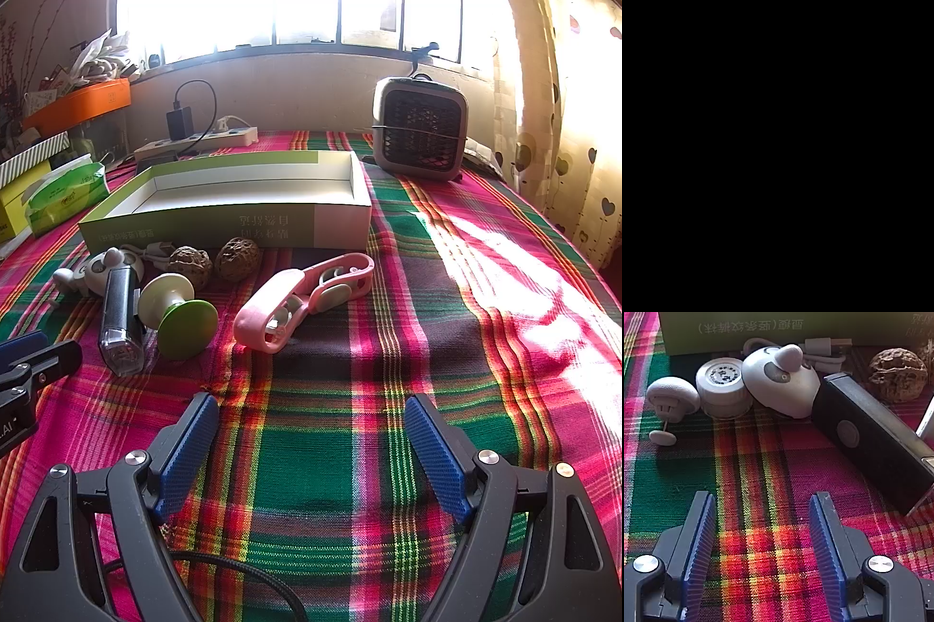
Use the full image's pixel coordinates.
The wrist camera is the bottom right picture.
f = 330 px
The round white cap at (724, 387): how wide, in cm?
2.1 cm wide.
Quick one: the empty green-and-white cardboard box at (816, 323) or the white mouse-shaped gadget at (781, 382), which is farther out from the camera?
It's the empty green-and-white cardboard box.
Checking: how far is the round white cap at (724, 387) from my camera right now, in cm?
The camera is 14.9 cm from the round white cap at (724, 387).
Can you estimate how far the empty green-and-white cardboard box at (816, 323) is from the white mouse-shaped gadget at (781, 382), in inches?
About 2.2 in, straight-line.
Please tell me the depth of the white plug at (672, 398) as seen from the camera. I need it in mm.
Maybe 143 mm.
